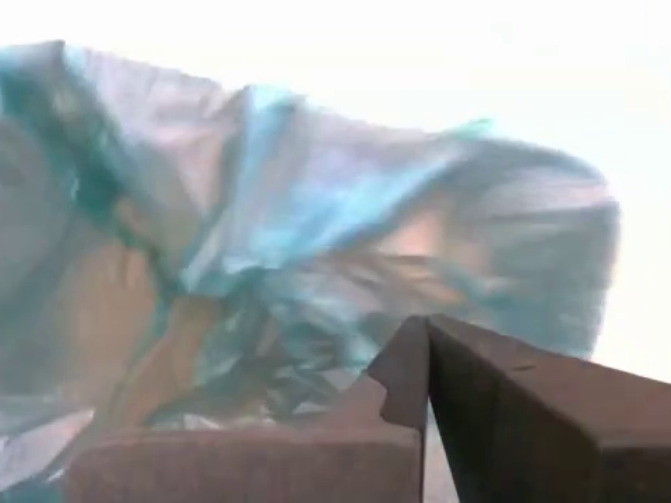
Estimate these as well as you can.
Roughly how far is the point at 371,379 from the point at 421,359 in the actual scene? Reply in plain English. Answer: Measured point to point, the point at 371,379 and the point at 421,359 are 1.1 cm apart.
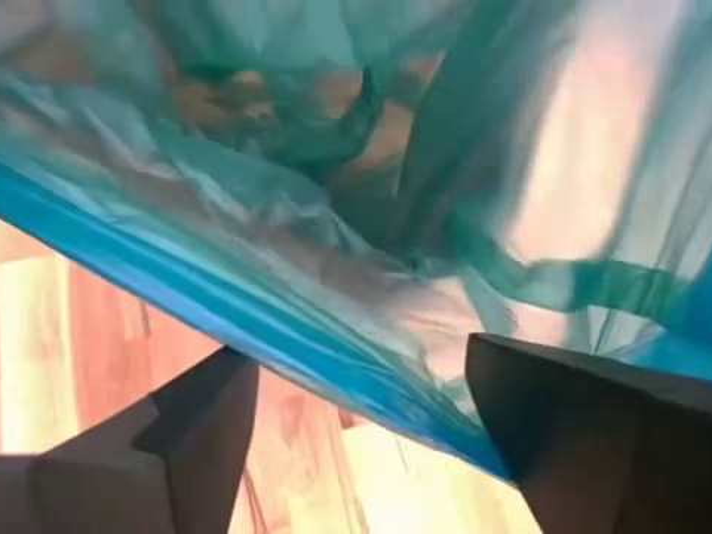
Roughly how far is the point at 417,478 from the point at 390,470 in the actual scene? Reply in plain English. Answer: Measured point to point, the point at 417,478 and the point at 390,470 are 1.8 cm apart.
